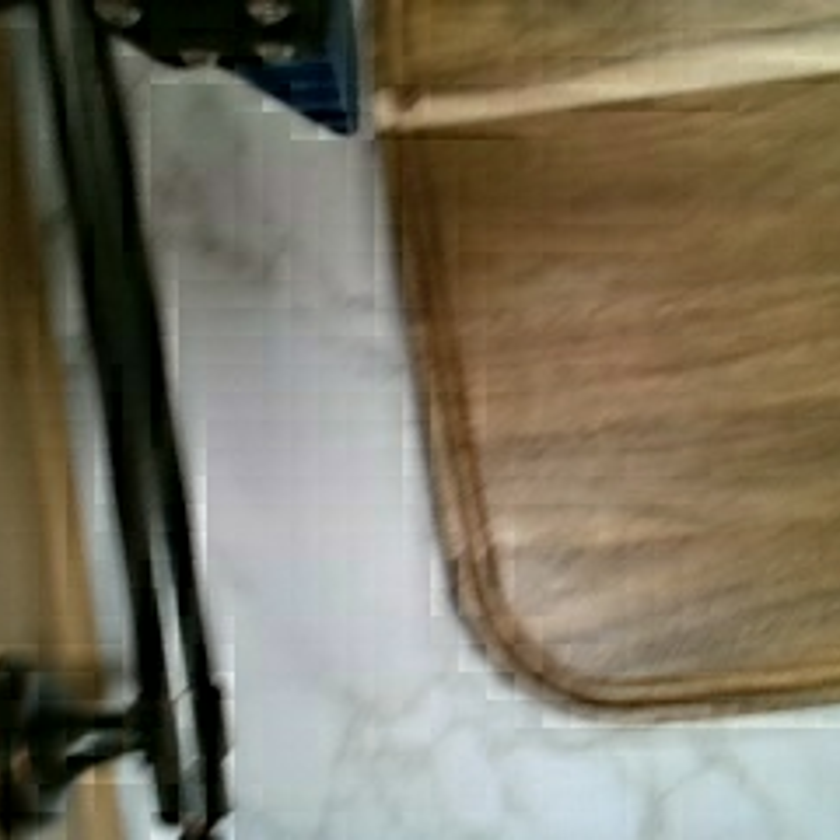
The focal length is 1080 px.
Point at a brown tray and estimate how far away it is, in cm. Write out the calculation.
Position in the image: (771, 302)
Edges: (752, 90), (834, 697)
Apparent size = √((834 - 752)² + (697 - 90)²) = 613 px
Physical size ≈ 21.8 cm
Depth = focal length × physical size / apparent size = 1080 × 21.8 / 613 = 38.4 cm
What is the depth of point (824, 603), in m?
0.377
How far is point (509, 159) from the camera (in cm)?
39.2
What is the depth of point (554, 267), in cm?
38.7
